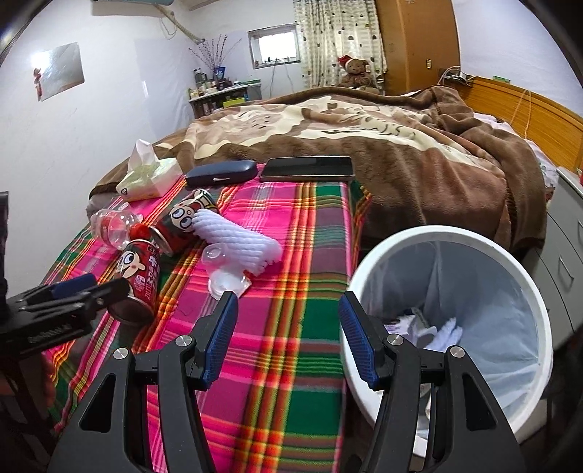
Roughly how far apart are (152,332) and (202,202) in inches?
6.40

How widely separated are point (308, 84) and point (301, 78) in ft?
0.42

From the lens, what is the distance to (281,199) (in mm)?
312

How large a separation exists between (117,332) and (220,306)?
0.589ft

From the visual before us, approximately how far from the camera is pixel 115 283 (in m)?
0.14

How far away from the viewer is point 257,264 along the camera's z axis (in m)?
0.20

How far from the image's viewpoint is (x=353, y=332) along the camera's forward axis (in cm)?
9.1

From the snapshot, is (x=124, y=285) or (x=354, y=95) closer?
(x=124, y=285)

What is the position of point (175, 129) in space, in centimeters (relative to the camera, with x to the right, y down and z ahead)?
(-107.9, -109.9, 180.5)

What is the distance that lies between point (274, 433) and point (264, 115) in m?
1.26

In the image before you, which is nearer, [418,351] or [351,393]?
[418,351]

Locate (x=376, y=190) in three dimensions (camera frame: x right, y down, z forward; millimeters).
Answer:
(217, -123, 497)

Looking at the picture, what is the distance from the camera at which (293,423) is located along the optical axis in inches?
4.42

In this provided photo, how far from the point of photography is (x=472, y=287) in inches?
8.18

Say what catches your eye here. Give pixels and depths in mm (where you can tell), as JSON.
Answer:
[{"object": "brown blanket", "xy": [401, 153], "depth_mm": 504}, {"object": "white trash bin", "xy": [452, 237], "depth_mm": 207}, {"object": "white cabinet", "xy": [568, 226]}]

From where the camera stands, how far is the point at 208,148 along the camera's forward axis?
0.71 meters

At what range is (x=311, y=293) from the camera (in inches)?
7.52

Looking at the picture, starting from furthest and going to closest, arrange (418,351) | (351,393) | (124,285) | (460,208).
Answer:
(460,208)
(124,285)
(351,393)
(418,351)
